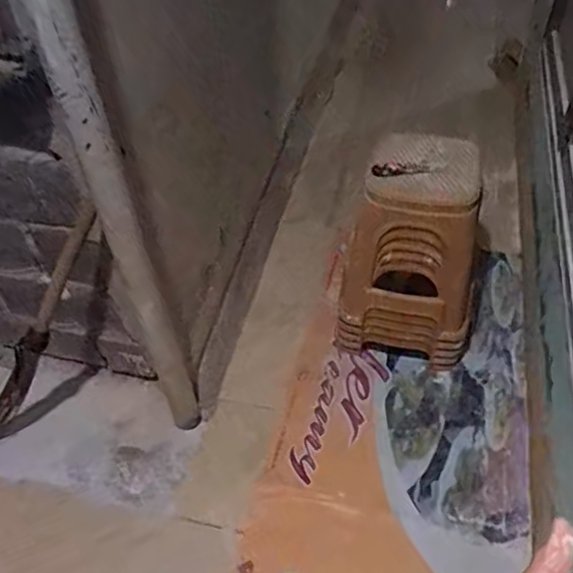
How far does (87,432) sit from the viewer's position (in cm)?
156.5

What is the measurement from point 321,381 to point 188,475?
45.4 cm

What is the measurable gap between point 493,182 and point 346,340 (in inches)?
43.18

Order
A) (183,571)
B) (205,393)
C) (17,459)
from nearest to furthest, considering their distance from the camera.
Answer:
(183,571), (17,459), (205,393)

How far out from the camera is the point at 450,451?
1539 mm

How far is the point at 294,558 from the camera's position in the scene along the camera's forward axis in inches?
55.75

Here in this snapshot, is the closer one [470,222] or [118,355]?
[470,222]

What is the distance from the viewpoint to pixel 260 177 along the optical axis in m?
2.040

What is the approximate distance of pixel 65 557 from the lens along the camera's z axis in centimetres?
142.3

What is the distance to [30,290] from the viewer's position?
57.52 inches

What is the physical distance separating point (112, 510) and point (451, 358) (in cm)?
102.1

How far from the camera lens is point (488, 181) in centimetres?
234.6

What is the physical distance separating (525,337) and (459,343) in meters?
0.245

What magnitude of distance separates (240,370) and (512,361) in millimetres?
823

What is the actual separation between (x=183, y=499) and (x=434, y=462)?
66.3cm

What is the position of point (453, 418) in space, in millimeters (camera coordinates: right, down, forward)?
(466, 368, 1616)

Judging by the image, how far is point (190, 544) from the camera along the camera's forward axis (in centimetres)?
139.2

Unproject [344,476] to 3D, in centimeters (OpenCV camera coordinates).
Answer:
(15.6, 50.7, 154.5)

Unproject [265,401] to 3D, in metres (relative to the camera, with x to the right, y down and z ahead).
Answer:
(-0.061, 0.330, 1.659)

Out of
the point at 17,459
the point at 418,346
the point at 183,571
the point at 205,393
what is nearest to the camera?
the point at 183,571

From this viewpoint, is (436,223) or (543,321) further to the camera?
(543,321)

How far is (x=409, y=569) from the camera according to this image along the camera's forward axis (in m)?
1.381

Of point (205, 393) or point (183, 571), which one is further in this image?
point (205, 393)
